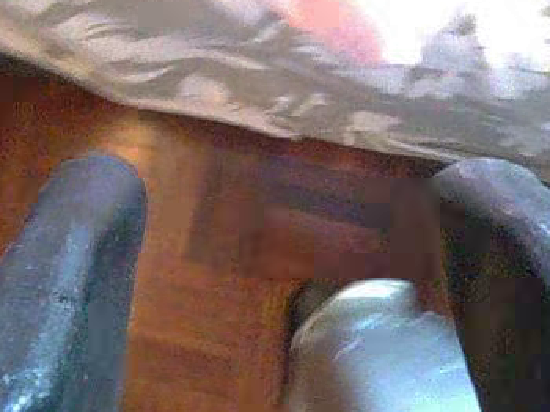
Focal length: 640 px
Q1. Distance of the wooden floor at x=209, y=296 from the lens? In inches, please. Leave out the unit.
A1. 25.8

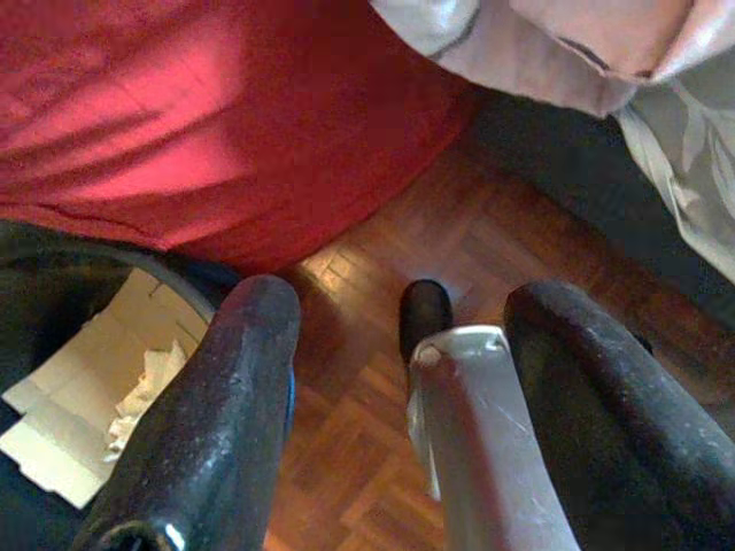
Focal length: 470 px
Q2. Distance of the cardboard box at x=70, y=402 from the lens? In inches, please. Leave out the unit.
A2. 19.4

